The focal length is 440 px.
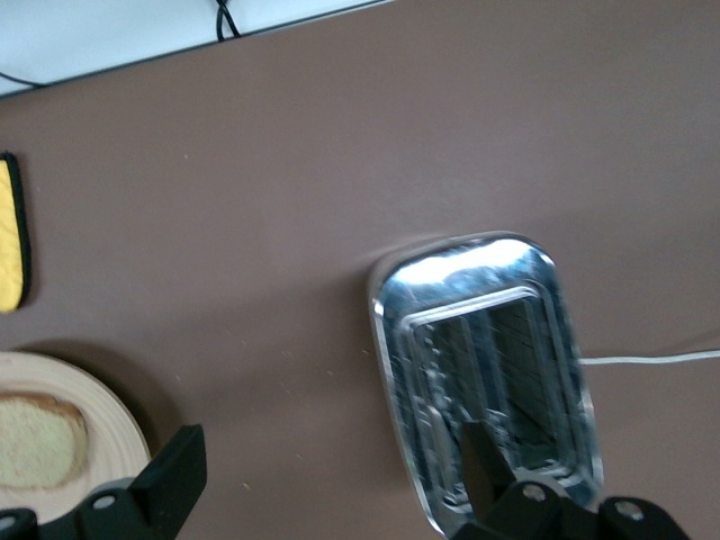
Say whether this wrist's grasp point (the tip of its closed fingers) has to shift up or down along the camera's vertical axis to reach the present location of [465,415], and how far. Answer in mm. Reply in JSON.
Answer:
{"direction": "down", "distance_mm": 65}

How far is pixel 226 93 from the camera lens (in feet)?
1.66

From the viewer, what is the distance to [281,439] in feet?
1.72

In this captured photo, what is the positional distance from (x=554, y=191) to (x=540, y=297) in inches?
8.94

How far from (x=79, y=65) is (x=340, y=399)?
19.58 inches

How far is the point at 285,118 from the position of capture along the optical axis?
507 millimetres

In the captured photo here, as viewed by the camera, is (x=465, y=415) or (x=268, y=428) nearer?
(x=465, y=415)

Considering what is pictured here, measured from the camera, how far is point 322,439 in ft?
1.72

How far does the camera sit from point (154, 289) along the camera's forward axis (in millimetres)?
514

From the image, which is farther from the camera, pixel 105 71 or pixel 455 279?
pixel 105 71

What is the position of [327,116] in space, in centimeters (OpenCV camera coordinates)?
(-4.1, -18.2, 50.7)

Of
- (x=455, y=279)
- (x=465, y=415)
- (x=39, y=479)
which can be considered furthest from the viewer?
(x=39, y=479)

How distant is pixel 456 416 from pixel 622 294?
0.29 metres

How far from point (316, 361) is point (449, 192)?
0.26 m

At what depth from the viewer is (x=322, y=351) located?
20.49 inches

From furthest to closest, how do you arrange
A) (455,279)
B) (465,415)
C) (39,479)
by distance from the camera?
(39,479) → (465,415) → (455,279)

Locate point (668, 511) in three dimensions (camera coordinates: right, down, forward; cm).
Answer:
(38.2, 29.9, 53.9)

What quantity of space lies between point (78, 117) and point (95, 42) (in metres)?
0.09

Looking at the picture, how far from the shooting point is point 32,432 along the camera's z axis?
48.3 cm

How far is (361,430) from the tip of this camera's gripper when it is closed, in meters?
0.39

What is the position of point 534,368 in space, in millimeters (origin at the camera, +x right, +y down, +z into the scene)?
(144, 81, 362)

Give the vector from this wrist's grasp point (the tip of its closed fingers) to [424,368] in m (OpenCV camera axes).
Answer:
(0.060, 0.017, 0.181)

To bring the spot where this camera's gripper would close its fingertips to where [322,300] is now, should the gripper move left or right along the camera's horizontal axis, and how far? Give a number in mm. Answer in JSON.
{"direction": "left", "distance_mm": 37}

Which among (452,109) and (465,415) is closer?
(465,415)

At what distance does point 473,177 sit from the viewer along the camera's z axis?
514 mm

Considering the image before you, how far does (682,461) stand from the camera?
536mm

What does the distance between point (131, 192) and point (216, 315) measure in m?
0.17
